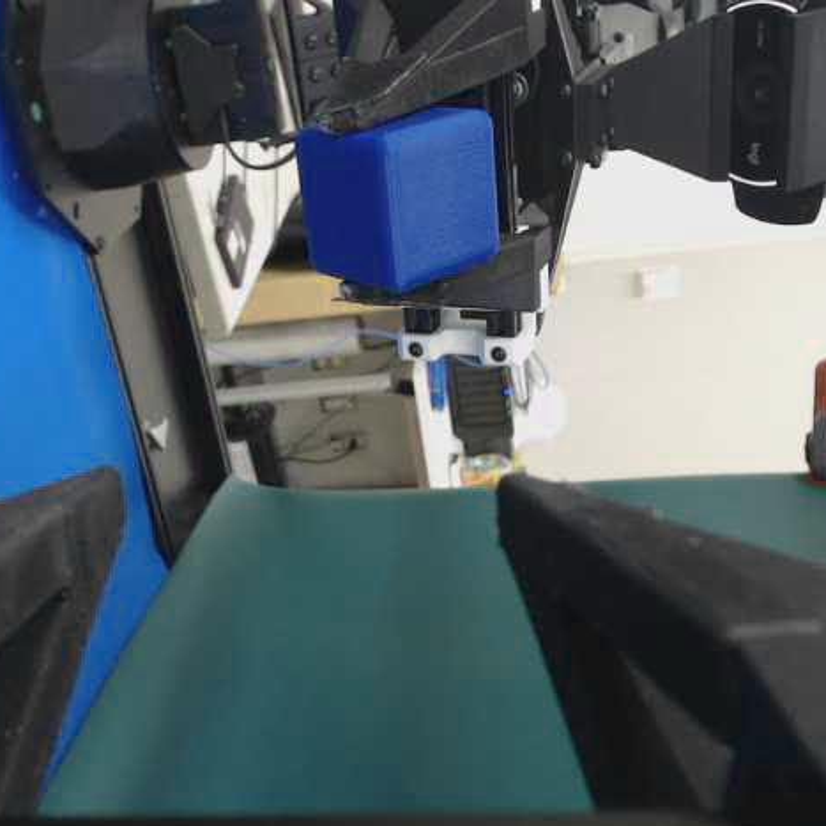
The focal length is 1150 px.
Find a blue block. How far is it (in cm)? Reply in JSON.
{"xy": [398, 195], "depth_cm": 28.8}
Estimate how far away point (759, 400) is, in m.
3.125
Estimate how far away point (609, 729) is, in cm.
12.8
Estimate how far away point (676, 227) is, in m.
3.052
